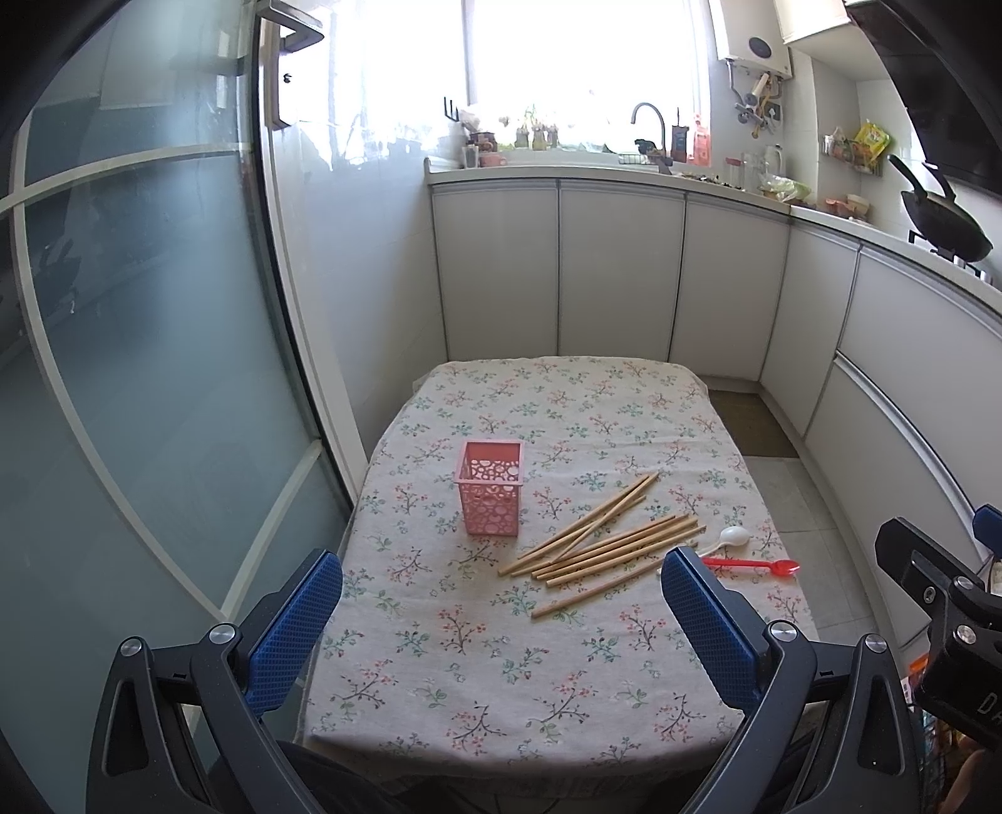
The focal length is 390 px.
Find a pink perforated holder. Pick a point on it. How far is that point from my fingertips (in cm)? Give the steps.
Where the fingertips would meet: at (502, 540), depth: about 13.1 cm
Pink perforated holder: at (489, 489), depth: about 43.6 cm
Forward = object depth - fingertip depth = 43.6 - 13.1 = 30.5 cm
Right of the fingertips: about -1.5 cm
Down from the fingertips: about 2.1 cm
Distance = sqrt(forward^2 + right^2 + down^2) = sqrt(30.5^2 + (-1.5)^2 + 2.1^2) = 30.6 cm
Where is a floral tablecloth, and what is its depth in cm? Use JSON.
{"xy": [501, 677], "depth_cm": 34.0}
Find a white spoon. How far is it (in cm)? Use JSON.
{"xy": [730, 539], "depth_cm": 44.2}
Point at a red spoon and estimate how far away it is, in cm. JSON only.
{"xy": [752, 565], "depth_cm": 40.5}
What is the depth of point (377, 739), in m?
0.278
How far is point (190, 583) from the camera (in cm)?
21.7
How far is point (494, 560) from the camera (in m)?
0.460
